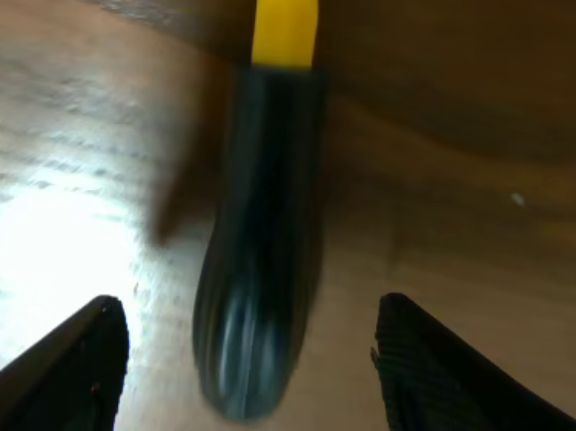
how far from the screwdriver near (255, 290) are the gripper tips right now
Report lengths in cm.
roughly 1.0 cm
